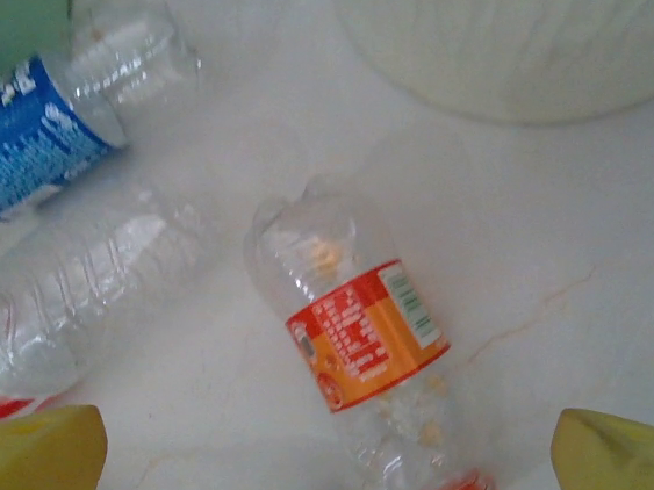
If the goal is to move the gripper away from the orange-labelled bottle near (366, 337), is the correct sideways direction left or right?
left

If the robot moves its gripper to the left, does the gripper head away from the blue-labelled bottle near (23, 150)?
no

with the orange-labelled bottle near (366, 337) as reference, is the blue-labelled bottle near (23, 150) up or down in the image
up

